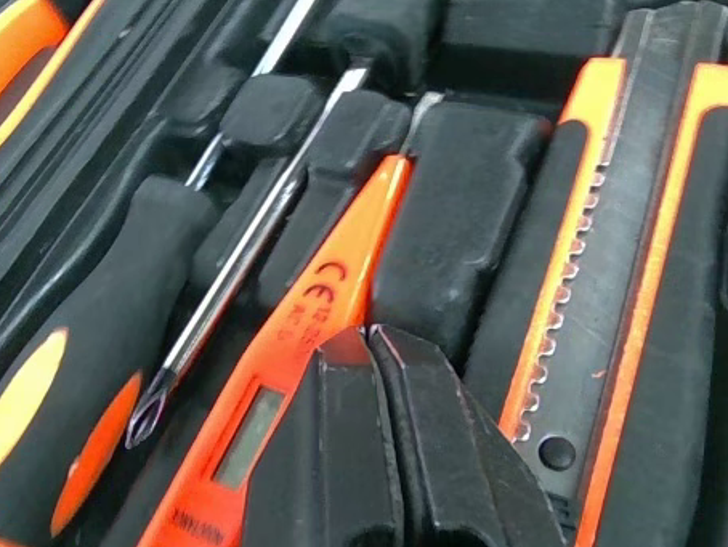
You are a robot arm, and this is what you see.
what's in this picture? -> a black molded tool case holding black and orange hand tools, with a dark gripper poking in at the bottom.
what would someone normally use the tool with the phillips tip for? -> it's used for turning cross-head screws.
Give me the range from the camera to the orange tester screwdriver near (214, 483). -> 3.8 inches.
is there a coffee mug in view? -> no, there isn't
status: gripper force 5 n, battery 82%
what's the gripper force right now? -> 5 n
